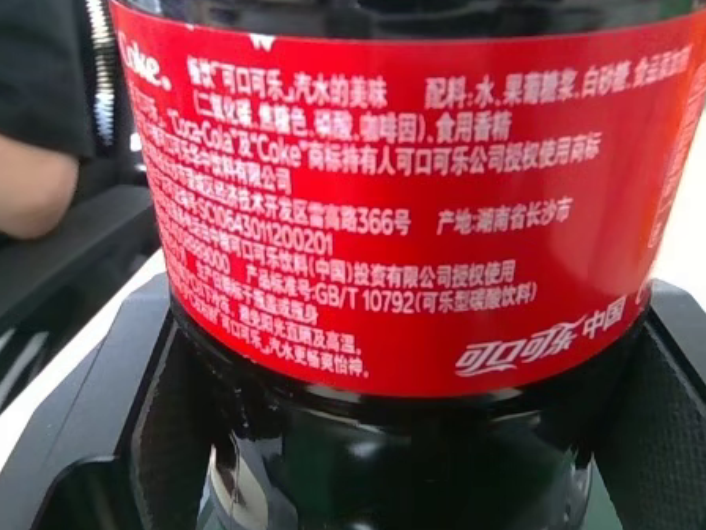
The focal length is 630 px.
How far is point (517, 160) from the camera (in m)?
0.049
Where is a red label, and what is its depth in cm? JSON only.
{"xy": [396, 218], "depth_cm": 5.0}
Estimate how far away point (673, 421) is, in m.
0.064
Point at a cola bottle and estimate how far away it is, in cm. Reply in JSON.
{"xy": [355, 126], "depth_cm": 4.9}
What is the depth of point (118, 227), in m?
0.501
